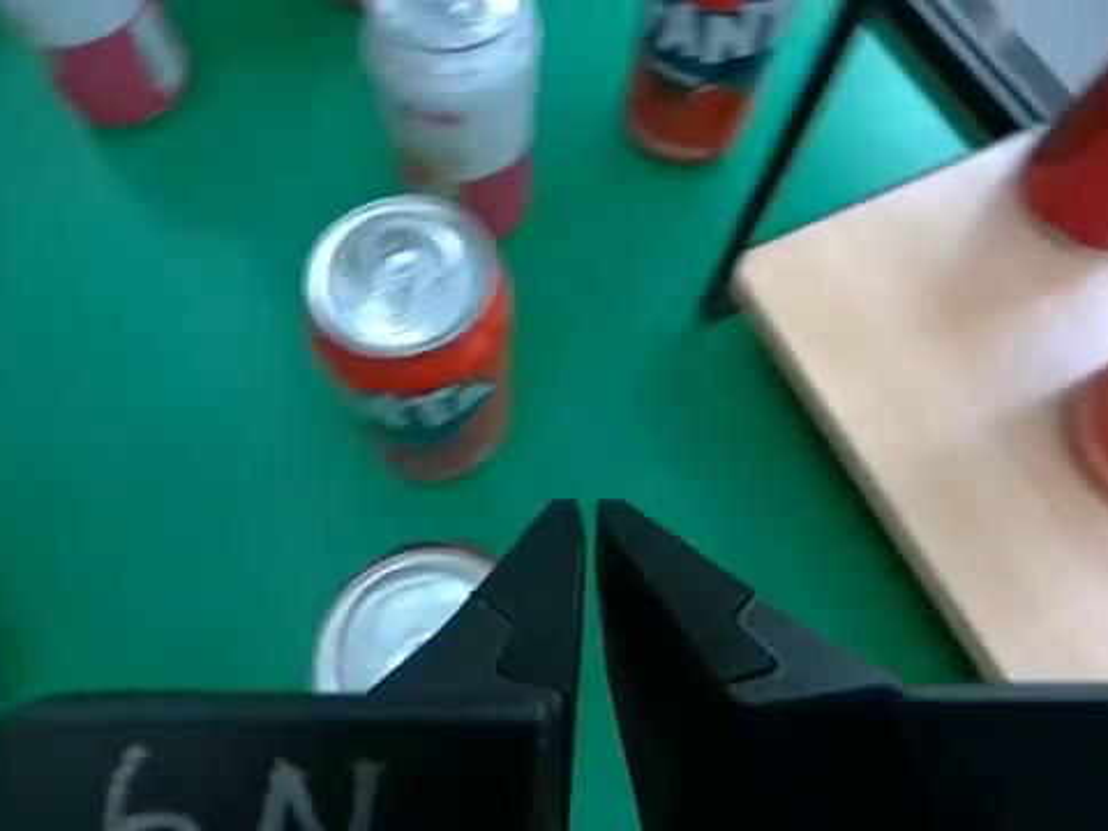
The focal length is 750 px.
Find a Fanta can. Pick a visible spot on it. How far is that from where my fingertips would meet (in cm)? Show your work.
Where the fingertips would meet: pixel (601, 539), depth ≈ 10.9 cm
Fanta can: pixel (705, 47), depth ≈ 31.4 cm
Ahead = object depth - fingertip depth = 31.4 - 10.9 = 20.5 cm
Right of the fingertips ≈ 6.4 cm
Down from the fingertips ≈ -17.1 cm
Straight-line distance = √(ahead² + right² + down²) = √(20.5² + 6.4² + (-17.1)²) = 27.5 cm
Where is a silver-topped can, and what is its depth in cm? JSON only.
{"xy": [453, 49], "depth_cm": 26.0}
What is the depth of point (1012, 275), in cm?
32.0
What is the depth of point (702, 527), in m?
0.325
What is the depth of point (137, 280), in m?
0.360
